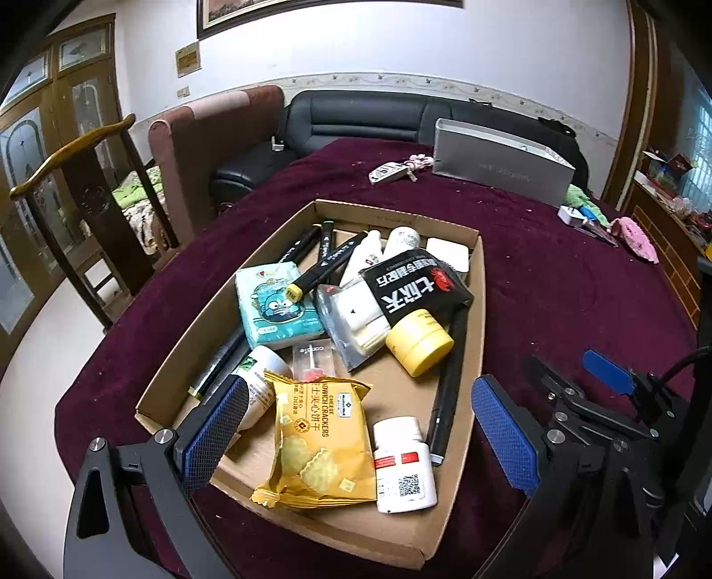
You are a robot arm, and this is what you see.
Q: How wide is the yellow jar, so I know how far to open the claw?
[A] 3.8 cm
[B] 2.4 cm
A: A
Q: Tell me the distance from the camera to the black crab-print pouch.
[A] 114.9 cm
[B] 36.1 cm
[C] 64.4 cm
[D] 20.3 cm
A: D
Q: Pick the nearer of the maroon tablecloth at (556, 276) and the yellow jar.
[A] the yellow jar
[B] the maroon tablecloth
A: A
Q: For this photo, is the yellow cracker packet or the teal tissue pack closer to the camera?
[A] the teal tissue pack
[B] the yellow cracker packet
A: B
